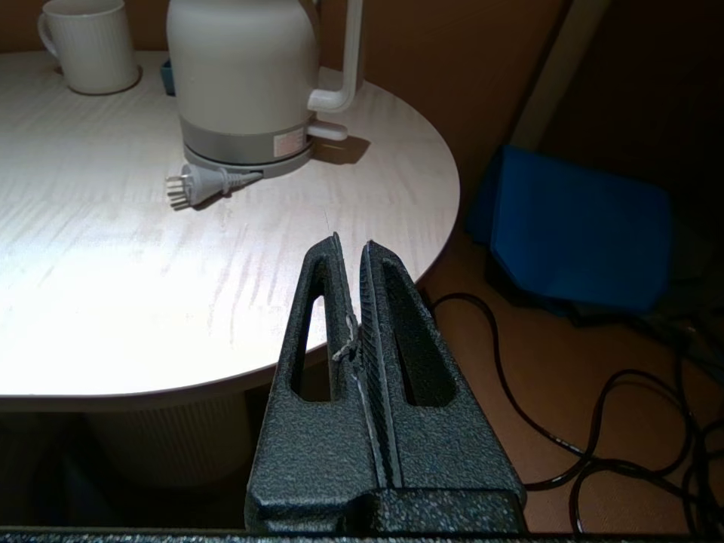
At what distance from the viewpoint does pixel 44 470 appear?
767mm

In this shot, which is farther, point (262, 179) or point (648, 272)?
point (648, 272)

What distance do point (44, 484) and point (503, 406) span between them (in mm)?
738

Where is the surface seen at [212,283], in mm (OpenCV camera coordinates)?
(-114, 9, 360)

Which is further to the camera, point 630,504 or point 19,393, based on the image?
point 630,504

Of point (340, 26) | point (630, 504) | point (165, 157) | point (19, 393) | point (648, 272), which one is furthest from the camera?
point (648, 272)

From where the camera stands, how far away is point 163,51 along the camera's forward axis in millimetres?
688

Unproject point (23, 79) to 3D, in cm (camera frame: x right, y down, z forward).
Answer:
(-45.2, -25.7, 60.5)

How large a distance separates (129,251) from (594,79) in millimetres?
754

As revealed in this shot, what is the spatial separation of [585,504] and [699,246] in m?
0.510

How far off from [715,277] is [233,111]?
2.711ft

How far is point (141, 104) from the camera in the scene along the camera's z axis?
0.574 metres

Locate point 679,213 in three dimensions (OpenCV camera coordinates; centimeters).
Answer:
(54.8, -10.2, 88.4)

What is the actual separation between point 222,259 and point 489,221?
1.853 feet

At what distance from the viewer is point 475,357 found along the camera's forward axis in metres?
0.723

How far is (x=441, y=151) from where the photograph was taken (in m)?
0.518

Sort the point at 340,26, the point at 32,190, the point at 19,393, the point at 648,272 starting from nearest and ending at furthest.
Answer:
the point at 19,393 → the point at 32,190 → the point at 340,26 → the point at 648,272

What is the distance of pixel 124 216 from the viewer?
0.412 metres

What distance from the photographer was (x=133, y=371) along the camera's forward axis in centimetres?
29.8

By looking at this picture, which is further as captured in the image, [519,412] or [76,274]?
[519,412]

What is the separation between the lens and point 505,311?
788mm

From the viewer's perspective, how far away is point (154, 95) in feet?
1.946

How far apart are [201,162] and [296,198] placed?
0.351ft
